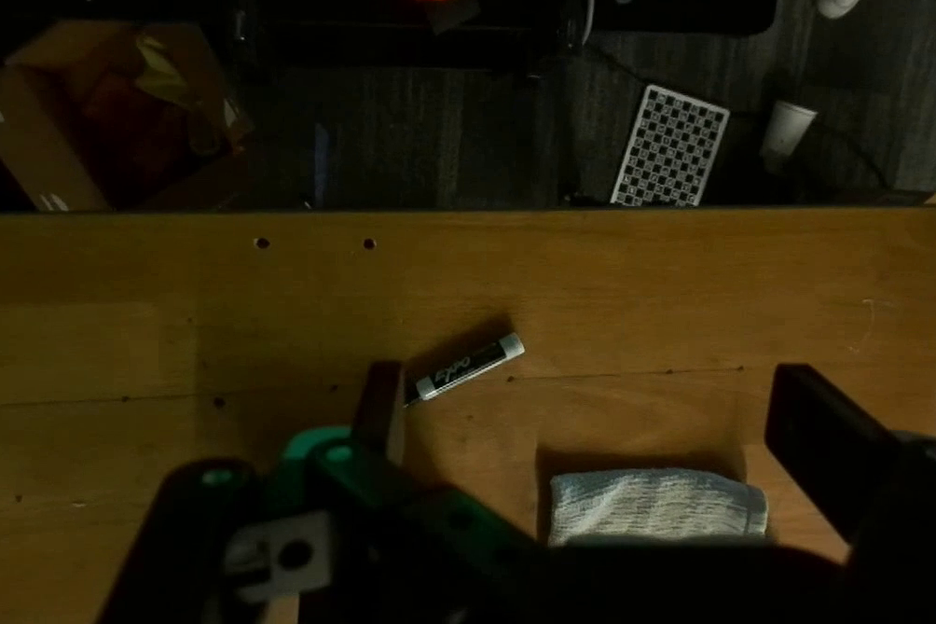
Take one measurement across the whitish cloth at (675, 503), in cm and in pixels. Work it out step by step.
Physical size ~ 19.3 cm
Endpoints: (553, 509), (765, 500)
Size in the image = sqrt((765 - 553)**2 + (509 - 500)**2) = 212 px
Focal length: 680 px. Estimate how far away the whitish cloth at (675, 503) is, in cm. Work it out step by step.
Depth = focal length * physical size / size in the image = 680 * 19.3 / 212 = 61.9 cm
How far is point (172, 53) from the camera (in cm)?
121.6
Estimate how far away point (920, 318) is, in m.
0.636
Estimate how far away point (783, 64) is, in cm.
149.4
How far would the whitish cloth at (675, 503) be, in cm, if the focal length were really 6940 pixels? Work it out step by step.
Depth = focal length * physical size / size in the image = 6940 * 19.3 / 212 = 631.8 cm
